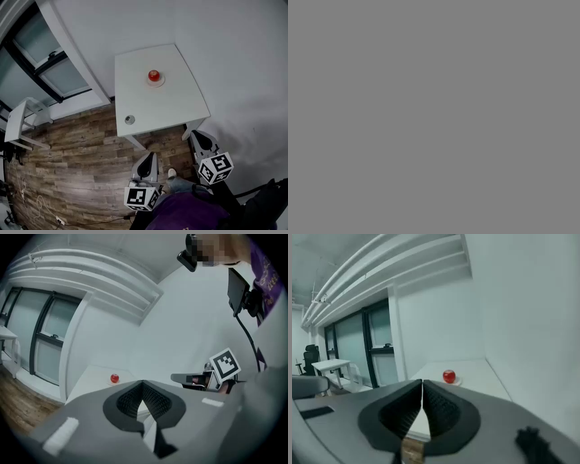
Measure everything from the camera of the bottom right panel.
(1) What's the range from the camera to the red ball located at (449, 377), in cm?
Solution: 61.8 centimeters or so.
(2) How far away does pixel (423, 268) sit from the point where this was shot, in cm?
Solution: 95.5 centimeters or so.
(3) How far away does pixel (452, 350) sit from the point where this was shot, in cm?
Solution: The camera is 105.4 centimeters from pixel (452, 350).
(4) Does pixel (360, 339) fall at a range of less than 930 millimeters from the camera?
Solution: no
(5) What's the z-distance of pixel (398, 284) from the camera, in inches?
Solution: I'd estimate 42.2 inches.
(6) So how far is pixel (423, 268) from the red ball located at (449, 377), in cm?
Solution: roughly 120.5 centimeters
